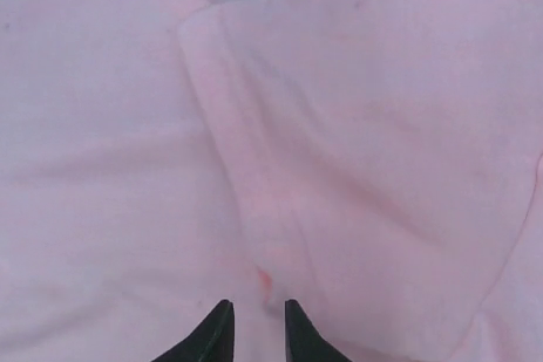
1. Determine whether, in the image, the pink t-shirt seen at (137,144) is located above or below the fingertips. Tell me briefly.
The pink t-shirt seen at (137,144) appears above the fingertips in the image.
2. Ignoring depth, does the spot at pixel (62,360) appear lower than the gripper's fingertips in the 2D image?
Yes.
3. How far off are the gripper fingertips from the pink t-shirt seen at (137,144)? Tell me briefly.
Looks like 123 millimetres.
